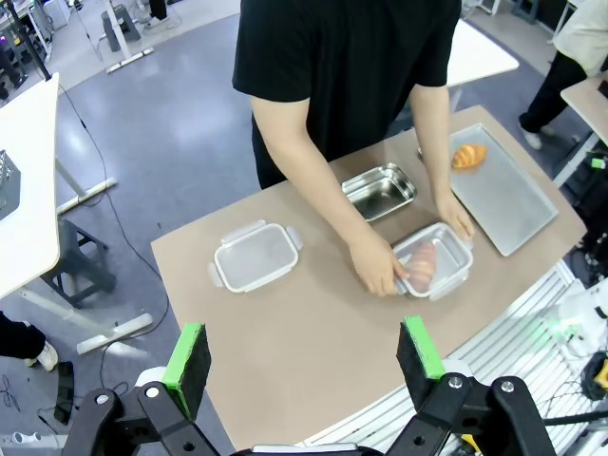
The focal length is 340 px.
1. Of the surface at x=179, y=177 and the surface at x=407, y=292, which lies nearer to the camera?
the surface at x=407, y=292
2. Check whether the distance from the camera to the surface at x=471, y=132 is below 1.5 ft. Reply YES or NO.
NO
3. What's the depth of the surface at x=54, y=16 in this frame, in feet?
11.0 ft
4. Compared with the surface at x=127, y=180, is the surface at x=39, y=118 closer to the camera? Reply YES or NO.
YES
